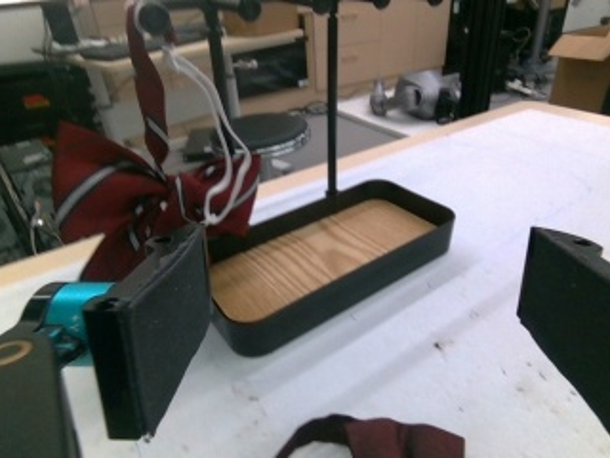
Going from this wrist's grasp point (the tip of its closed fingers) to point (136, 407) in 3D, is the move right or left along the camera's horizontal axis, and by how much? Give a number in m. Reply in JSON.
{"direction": "left", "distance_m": 0.042}

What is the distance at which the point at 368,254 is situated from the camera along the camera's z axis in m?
0.323

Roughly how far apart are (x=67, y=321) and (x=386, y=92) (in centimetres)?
294.3

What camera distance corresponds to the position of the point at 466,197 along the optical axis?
408 millimetres

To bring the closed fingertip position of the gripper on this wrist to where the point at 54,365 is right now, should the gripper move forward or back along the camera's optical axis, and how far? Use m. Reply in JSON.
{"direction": "back", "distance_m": 0.056}

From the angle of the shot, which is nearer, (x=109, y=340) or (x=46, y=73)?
(x=109, y=340)

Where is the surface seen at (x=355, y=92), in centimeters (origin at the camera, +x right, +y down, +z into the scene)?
(39.1, -104.6, 316.0)

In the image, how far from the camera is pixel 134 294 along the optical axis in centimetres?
6.8

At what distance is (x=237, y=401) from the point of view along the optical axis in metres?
0.229

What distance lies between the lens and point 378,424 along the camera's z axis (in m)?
0.189

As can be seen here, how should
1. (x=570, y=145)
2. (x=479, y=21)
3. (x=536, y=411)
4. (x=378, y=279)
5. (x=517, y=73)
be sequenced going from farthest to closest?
(x=517, y=73) → (x=479, y=21) → (x=570, y=145) → (x=378, y=279) → (x=536, y=411)

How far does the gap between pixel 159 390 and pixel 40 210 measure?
161.1cm

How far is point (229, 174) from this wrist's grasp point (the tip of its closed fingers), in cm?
14.3

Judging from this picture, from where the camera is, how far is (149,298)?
71 mm

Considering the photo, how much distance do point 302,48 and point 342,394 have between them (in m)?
3.046

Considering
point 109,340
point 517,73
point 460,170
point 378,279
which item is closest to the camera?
point 109,340

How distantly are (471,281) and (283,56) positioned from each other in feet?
9.472

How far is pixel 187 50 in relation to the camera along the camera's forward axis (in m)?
1.313

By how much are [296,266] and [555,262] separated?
0.239 metres

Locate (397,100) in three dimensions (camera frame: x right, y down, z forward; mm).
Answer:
(574, -796, 2533)

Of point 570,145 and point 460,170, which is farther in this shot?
point 570,145

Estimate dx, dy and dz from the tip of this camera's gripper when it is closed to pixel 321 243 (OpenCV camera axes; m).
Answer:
(-0.001, 0.004, 0.228)

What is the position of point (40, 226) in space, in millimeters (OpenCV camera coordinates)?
(-860, -9, 1385)

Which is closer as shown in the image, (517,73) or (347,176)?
(347,176)

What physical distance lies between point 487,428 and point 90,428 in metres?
0.206

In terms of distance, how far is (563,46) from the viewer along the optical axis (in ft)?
6.442

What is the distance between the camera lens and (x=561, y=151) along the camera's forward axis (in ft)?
1.613
